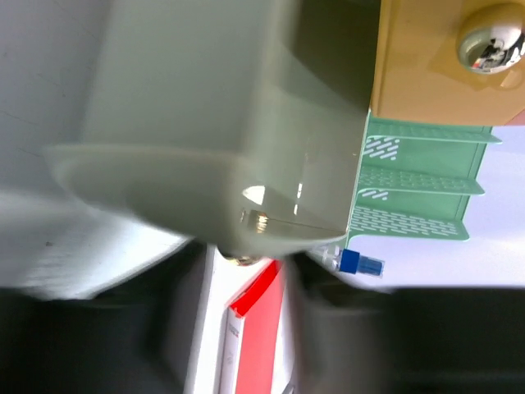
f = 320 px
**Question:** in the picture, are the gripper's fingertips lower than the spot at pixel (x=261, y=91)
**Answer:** yes

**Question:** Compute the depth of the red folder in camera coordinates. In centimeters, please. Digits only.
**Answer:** 32.3

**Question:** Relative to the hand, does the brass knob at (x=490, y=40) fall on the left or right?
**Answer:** right

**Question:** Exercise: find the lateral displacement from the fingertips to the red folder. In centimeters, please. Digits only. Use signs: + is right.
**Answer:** 0.1

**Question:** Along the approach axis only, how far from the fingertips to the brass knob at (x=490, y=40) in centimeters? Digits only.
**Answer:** 3.3

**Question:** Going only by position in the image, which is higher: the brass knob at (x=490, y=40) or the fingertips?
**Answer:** the brass knob at (x=490, y=40)

